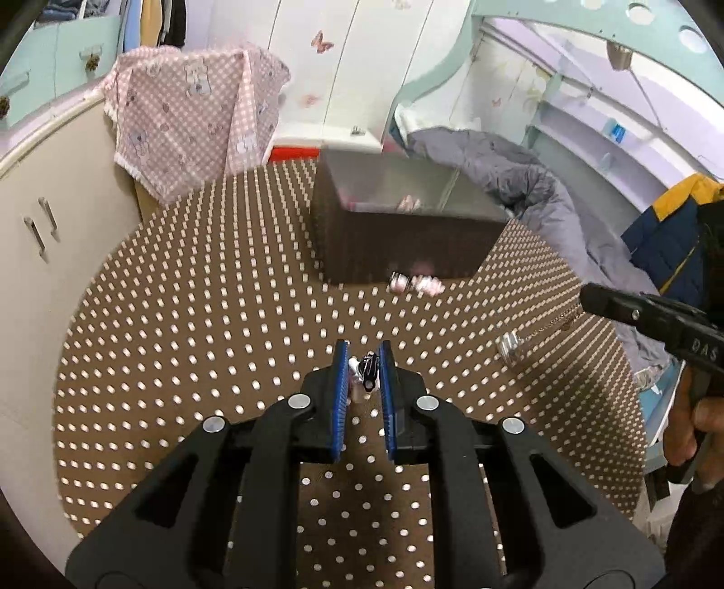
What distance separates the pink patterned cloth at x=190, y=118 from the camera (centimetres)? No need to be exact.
62 cm from the camera.
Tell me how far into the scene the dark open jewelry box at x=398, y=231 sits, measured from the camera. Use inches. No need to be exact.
Around 7 in.
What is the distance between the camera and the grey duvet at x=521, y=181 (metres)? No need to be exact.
Close to 0.99 m.
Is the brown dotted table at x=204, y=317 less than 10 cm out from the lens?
No
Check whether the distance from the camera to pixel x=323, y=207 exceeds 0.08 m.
Yes
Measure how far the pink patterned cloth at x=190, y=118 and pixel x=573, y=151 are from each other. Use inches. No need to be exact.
roughly 82 in
